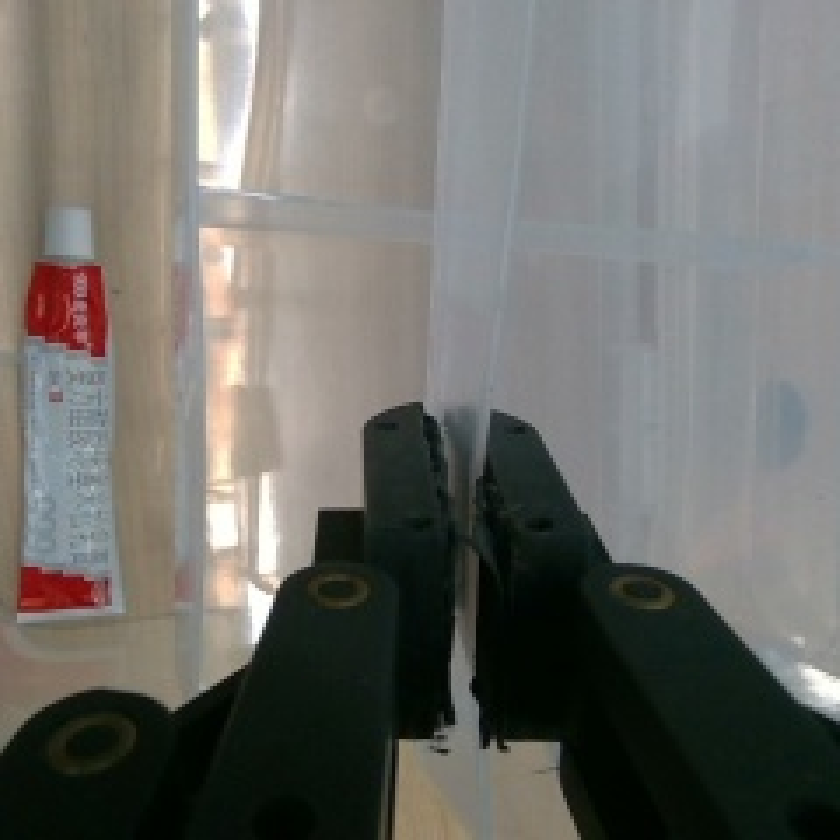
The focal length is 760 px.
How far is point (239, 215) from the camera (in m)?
0.28
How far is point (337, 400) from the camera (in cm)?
29.3
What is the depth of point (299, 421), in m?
0.29
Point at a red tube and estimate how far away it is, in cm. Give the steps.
Position in the image: (64, 421)
Opposite edges: (70, 208), (70, 614)
Span in pixels = 614 - 208 = 406 px
Physical span: about 13.4 cm
Depth = focal length * physical span / span in pixels = 760 * 13.4 / 406 = 25.1 cm
